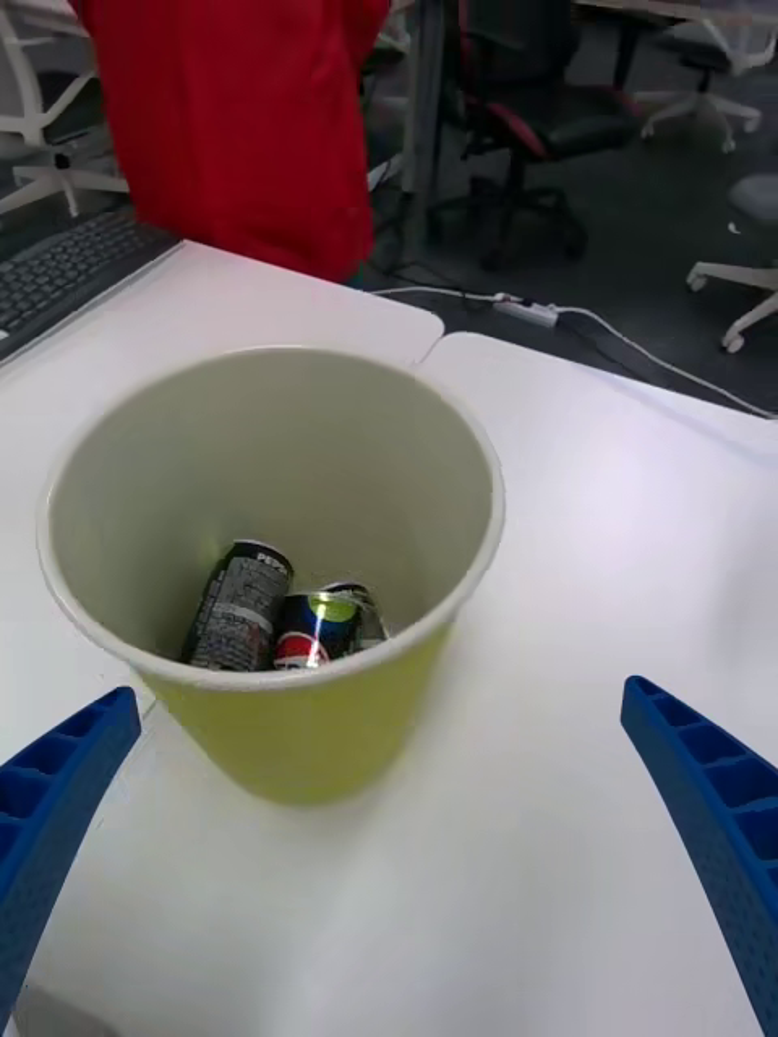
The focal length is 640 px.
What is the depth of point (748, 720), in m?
0.46
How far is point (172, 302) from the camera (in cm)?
79.1
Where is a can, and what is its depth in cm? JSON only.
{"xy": [307, 632], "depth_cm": 37.8}
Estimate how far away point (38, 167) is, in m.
2.47
